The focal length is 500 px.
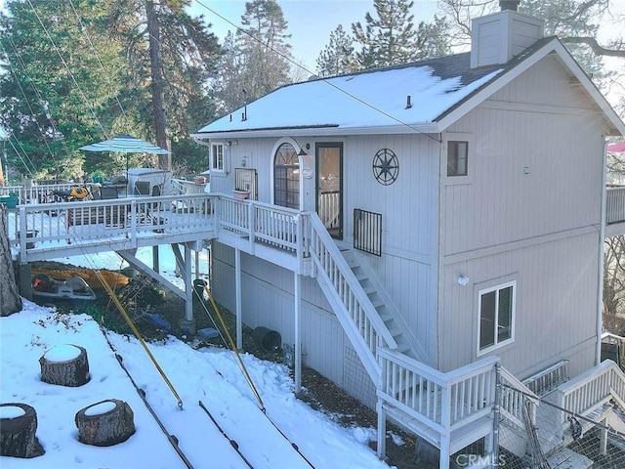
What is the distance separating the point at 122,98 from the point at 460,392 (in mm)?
22051

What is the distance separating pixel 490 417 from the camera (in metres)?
7.48

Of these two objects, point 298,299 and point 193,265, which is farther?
point 193,265

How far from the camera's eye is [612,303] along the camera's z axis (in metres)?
20.6

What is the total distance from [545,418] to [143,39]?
21.5 metres

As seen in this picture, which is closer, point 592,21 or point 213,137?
point 213,137

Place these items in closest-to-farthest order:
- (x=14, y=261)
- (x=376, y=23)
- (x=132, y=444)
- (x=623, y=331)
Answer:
1. (x=132, y=444)
2. (x=14, y=261)
3. (x=623, y=331)
4. (x=376, y=23)

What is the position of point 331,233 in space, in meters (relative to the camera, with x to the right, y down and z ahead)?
(0.40, -0.03, 10.45)

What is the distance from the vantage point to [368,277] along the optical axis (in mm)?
9336

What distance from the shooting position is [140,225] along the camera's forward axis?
37.2 feet

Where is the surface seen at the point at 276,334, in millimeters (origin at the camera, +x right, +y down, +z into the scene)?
(-885, 2486, 12453)

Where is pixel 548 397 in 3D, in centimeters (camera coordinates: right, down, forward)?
(436, 301, 927)

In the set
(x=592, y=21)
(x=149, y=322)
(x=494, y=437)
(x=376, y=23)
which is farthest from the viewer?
(x=376, y=23)

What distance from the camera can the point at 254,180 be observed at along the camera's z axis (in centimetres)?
1261

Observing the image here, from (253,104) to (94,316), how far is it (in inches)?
295

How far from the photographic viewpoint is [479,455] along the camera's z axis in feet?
26.4

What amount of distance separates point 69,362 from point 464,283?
20.0ft

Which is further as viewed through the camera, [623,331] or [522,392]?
[623,331]

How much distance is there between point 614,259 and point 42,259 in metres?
24.8

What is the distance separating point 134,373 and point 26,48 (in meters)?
21.6

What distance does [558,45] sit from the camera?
9055 mm

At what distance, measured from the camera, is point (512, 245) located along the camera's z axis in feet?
30.4

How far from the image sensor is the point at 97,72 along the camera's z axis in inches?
1011
